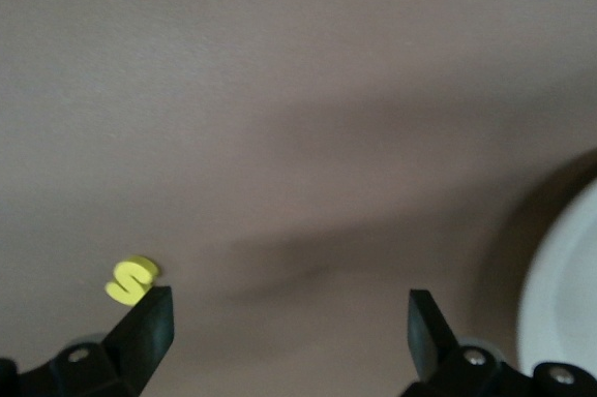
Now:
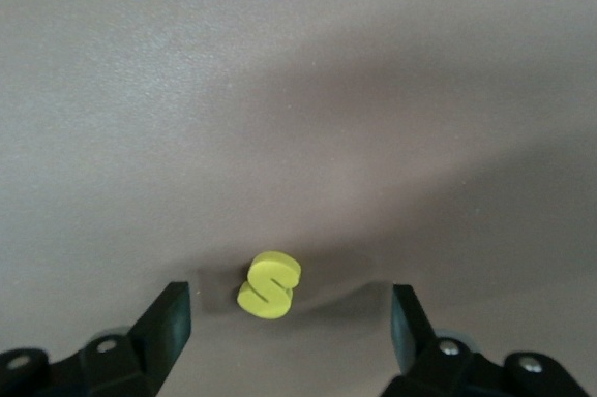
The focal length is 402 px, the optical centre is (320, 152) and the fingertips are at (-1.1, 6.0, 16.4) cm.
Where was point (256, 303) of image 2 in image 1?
[120, 293]
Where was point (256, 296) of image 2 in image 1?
[119, 287]
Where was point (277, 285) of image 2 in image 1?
[135, 280]
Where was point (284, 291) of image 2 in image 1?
[139, 284]
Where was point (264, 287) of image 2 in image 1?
[125, 281]
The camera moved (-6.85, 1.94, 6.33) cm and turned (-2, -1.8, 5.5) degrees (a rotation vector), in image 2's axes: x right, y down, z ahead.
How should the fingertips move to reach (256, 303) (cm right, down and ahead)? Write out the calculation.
In image 1: (120, 293)
Lens distortion: small
Without the rotation = (120, 293) rotated by (2, 1.8, -5.5) degrees = (151, 293)
Disparity in x = 151 - 256 = -105 px
Pixels from centre = 151 - 320 = -169 px
Depth = (focal length * move right - pixels from centre * move ahead) / disparity = (402 * (-6.85) - (-169) * 6.33) / (-105) = (-2753.7 - (-1069.77)) / (-105) = -1683.93 / (-105) = 16.0 cm
Right of the camera = (x - centre x) * depth / focal length = (256 - 320) * 16.0 / 402 = -2.5 cm
Down from the camera = (y - centre y) * depth / focal length = (303 - 152) * 16.0 / 402 = 6.0 cm
Offset = (right, down, depth) - fingertips = (-2.5, 6.0, 16.0) - (-1.1, 6.0, 16.4) = (-1.4, 0.0, -0.4) cm
Between the fingers? yes
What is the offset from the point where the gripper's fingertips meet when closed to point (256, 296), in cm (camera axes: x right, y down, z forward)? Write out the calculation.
In image 1: (119, 287)
Lens distortion: small
Without the rotation = (119, 287) rotated by (2, 1.8, -5.5) degrees = (150, 287)
Disparity in x = 150 - 256 = -106 px
Pixels from centre = 150 - 320 = -170 px
Depth = (focal length * move right - pixels from centre * move ahead) / disparity = (402 * (-6.85) - (-170) * 6.33) / (-106) = (-2753.7 - (-1076.1)) / (-106) = -1677.6 / (-106) = 15.8 cm
Right of the camera = (x - centre x) * depth / focal length = (256 - 320) * 15.8 / 402 = -2.5 cm
Down from the camera = (y - centre y) * depth / focal length = (296 - 152) * 15.8 / 402 = 5.7 cm
Offset = (right, down, depth) - fingertips = (-2.5, 5.7, 15.8) - (-1.1, 6.0, 16.4) = (-1.4, -0.3, -0.6) cm
Between the fingers? yes
